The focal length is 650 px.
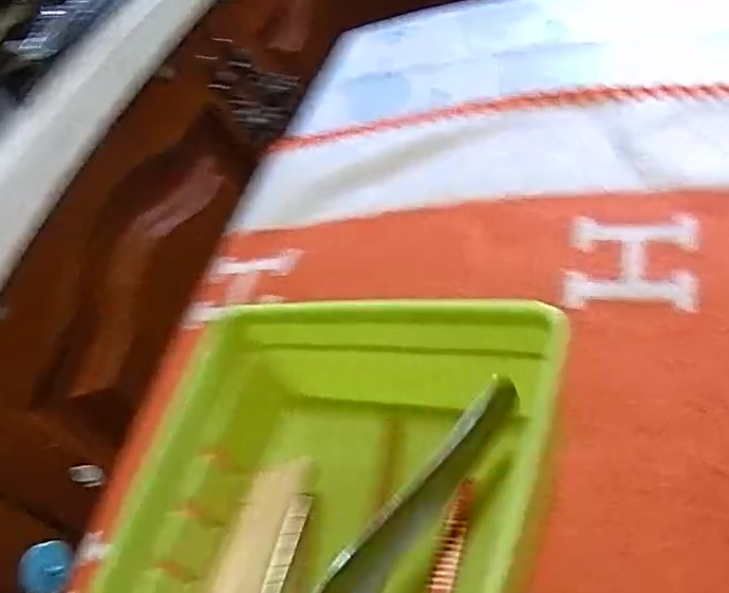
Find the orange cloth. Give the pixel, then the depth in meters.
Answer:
[696,392], 0.176 meters

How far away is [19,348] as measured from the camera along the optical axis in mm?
346

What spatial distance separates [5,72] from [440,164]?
0.40m

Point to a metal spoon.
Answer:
[416, 487]

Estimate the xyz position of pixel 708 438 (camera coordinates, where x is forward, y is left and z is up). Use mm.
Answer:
(165, -100, -33)

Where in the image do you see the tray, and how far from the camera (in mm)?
(379, 323), 191 mm

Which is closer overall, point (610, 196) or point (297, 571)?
point (297, 571)

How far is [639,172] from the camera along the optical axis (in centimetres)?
24.3

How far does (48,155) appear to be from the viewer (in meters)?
0.36

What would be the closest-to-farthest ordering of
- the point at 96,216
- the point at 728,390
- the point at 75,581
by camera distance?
the point at 728,390, the point at 75,581, the point at 96,216

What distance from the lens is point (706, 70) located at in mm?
274

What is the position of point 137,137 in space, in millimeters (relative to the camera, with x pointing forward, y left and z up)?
(444, 157, 123)

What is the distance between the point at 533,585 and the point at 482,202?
0.16 metres

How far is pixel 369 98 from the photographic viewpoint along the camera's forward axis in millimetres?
379

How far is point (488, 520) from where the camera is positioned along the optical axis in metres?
0.18

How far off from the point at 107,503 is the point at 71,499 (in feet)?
0.45

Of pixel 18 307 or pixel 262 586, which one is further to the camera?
pixel 18 307

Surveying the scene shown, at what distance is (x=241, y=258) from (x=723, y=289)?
21.8cm

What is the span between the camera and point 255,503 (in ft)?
0.68

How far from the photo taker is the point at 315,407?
23.0cm
